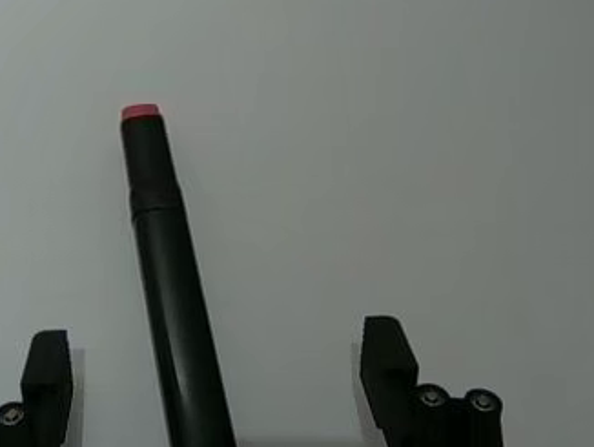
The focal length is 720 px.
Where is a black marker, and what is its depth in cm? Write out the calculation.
Pixel: (172, 283)
Opposite edges: (148, 310), (203, 298)
Span in pixels = sqrt((203 - 148)^2 + (310 - 298)^2) = 56 px
Physical span ≈ 1.5 cm
Depth = focal length * physical span / span in pixels = 720 * 1.5 / 56 = 19.3 cm
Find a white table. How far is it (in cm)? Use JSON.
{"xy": [498, 28], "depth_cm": 28.9}
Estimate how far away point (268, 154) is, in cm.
24.4
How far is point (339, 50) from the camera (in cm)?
27.3
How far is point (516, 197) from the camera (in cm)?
24.6
